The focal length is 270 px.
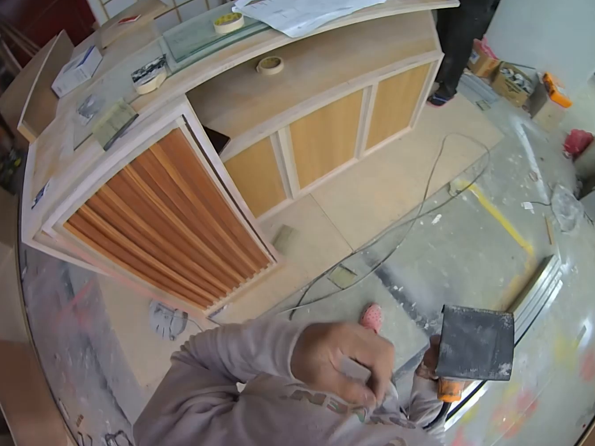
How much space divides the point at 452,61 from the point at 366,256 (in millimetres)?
1424

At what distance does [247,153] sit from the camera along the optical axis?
0.93 m

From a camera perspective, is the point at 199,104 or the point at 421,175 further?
the point at 421,175

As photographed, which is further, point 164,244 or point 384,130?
point 384,130

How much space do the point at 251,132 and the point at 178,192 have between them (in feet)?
1.01

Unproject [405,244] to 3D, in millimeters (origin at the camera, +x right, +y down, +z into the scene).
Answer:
(598, 121, 1433)

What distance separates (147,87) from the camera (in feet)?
1.72

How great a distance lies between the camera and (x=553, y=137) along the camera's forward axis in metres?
1.54

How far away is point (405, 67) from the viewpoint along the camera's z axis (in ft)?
3.03

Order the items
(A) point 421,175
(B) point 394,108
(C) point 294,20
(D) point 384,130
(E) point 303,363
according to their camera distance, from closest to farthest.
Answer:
1. (E) point 303,363
2. (C) point 294,20
3. (B) point 394,108
4. (D) point 384,130
5. (A) point 421,175

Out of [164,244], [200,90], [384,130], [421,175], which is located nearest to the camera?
[164,244]

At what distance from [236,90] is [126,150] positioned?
1.827 ft

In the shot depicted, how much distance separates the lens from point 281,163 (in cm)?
104.5

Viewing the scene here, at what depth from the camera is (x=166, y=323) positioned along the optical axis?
48.77 inches

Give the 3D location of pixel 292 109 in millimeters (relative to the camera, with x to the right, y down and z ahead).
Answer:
(-25, -370, 841)

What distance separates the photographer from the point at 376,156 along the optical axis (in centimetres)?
144.5

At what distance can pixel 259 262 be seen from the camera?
1179mm

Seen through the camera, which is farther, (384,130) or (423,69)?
(384,130)

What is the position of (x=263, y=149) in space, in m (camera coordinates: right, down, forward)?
(-0.125, -0.256, 0.932)

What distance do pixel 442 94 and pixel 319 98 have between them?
52.37 inches

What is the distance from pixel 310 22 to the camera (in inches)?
22.51

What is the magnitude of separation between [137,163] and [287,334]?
54.0 centimetres

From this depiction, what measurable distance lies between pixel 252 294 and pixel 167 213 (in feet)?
2.28
